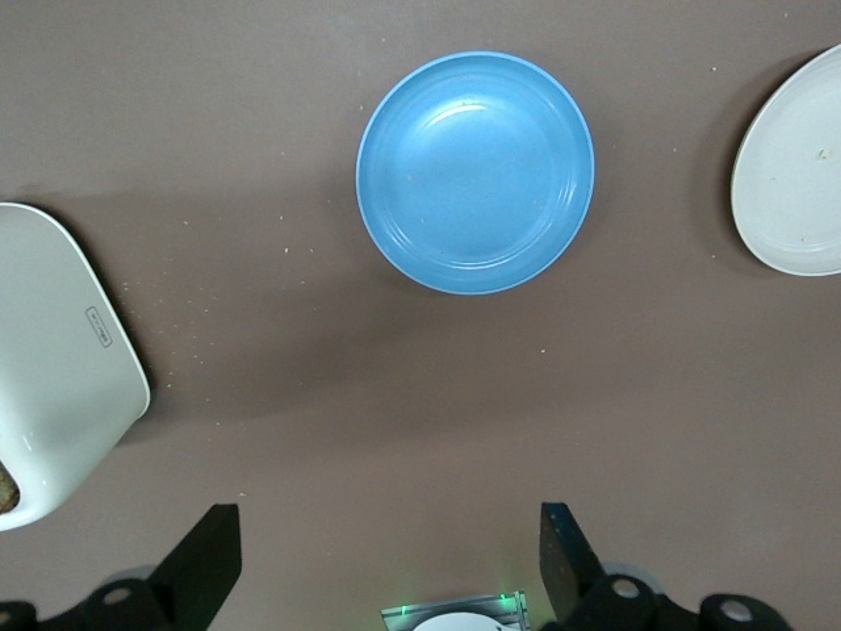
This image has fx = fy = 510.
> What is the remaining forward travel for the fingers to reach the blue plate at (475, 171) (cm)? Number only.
28.7
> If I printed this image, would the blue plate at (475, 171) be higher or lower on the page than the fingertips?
higher
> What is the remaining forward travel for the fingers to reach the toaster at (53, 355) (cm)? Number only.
22.8
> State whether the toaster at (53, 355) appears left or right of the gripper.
left
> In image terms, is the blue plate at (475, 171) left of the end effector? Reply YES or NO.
NO
